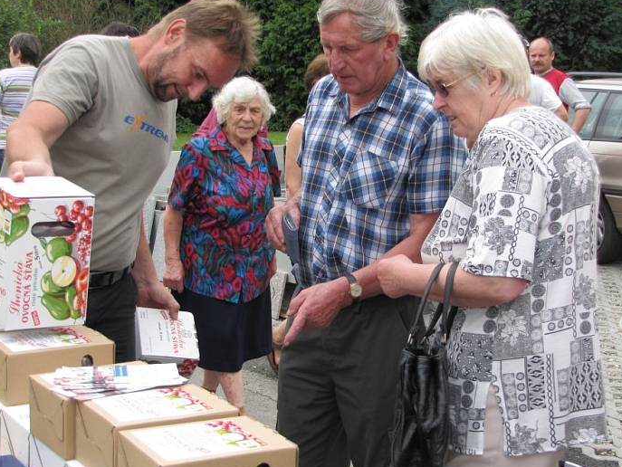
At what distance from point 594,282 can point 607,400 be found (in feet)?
11.0

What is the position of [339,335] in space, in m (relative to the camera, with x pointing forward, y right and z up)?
(2.77, 0.09, -0.32)

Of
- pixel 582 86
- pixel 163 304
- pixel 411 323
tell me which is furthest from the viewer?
pixel 582 86

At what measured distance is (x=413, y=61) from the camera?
2340 centimetres

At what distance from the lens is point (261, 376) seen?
5504 millimetres

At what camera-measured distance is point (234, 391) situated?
453 cm

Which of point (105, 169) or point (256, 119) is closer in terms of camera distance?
point (105, 169)

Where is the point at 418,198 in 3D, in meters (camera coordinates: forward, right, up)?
(2.65, 0.33, 0.11)

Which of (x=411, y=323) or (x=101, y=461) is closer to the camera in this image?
(x=101, y=461)

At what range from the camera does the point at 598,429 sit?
212 centimetres

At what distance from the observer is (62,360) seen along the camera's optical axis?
231 cm

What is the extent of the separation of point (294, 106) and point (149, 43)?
2104 centimetres

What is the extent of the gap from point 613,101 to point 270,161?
531 centimetres

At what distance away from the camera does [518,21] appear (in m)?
22.7

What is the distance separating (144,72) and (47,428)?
129 centimetres

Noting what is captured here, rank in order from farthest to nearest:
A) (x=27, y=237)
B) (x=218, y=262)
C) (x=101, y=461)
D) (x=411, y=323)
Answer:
1. (x=218, y=262)
2. (x=411, y=323)
3. (x=27, y=237)
4. (x=101, y=461)

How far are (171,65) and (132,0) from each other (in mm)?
24677

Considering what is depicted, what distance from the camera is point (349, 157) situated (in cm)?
272

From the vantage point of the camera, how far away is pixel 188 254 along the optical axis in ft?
14.1

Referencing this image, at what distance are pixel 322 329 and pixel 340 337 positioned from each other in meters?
0.07

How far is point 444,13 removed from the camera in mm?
23605

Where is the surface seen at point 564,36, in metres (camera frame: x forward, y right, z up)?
(23.15, 6.69, 5.20)

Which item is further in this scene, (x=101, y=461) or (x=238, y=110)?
(x=238, y=110)
